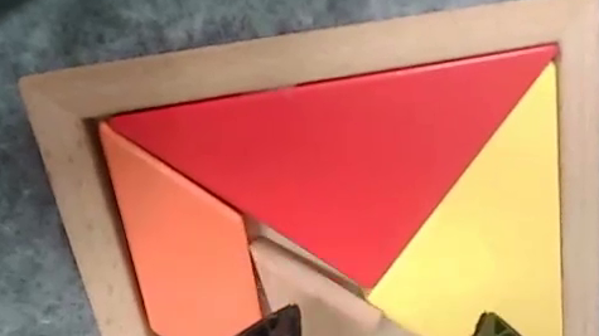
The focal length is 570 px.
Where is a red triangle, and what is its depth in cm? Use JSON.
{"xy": [342, 162], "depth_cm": 13.0}
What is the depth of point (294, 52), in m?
0.12
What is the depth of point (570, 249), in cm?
14.6
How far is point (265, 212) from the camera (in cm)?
13.1
